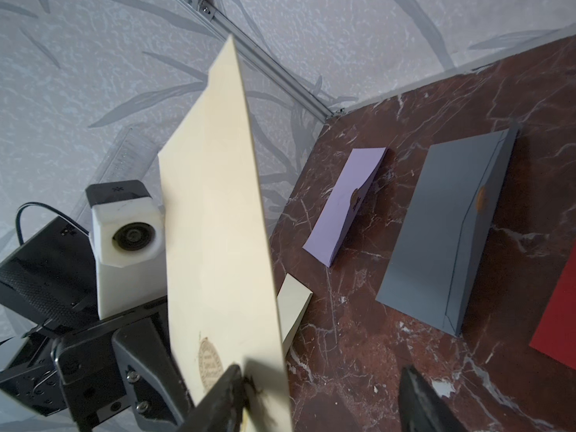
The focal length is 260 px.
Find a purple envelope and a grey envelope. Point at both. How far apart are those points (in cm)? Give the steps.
Purple envelope: pixel (359, 169), depth ~ 49.8 cm
Grey envelope: pixel (430, 276), depth ~ 29.7 cm
Gap in the image plane ~ 16.1 cm
Depth gap = 49.8 - 29.7 = 20.1 cm
Total distance = sqrt(gap in the image plane**2 + depth gap**2) = sqrt(16.1**2 + 20.1**2) = 25.8 cm
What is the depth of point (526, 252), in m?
0.234
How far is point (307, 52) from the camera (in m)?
0.581
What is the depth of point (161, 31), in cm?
58.0
